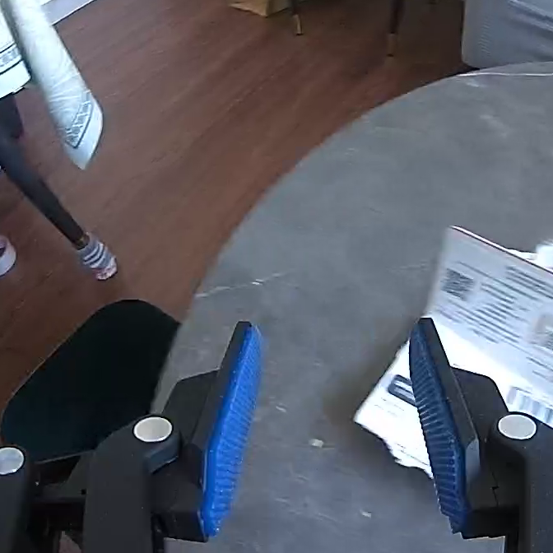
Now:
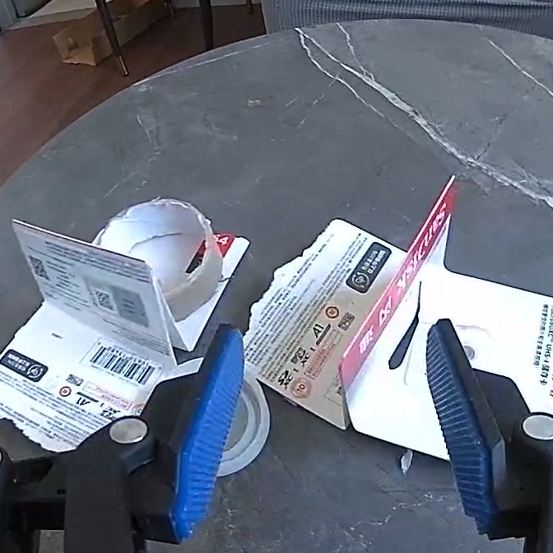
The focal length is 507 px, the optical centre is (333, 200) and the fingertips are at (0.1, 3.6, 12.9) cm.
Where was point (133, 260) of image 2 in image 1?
out of view
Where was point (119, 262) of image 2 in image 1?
out of view
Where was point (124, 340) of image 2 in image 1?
[543, 382]
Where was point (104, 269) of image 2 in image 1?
out of view
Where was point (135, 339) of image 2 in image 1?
out of view
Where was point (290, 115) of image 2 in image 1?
out of view
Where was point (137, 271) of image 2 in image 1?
out of view
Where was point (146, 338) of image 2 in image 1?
out of view
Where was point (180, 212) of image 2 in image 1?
out of view
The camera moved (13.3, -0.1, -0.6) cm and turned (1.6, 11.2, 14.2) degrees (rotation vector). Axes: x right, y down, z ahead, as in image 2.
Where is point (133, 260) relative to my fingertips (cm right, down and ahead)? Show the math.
Same point in image 1: out of view, so can't triangulate
Depth by eye ≈ 14.6 cm
Right of the camera ≈ -6.1 cm
Down from the camera ≈ 1.8 cm
From the fingertips = (right, down, depth) - fingertips = (-6.1, 1.8, 14.6) - (0.1, 3.6, 12.9) = (-6.2, -1.8, 1.7) cm
Would closing now pinch that exact spot? no
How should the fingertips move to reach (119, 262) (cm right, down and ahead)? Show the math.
Same point in image 1: out of view, so can't triangulate
Depth by eye ≈ 14.9 cm
Right of the camera ≈ -6.8 cm
Down from the camera ≈ 2.0 cm
From the fingertips = (right, down, depth) - fingertips = (-6.8, 2.0, 14.9) - (0.1, 3.6, 12.9) = (-6.9, -1.6, 2.0) cm
Would closing now pinch that exact spot? no
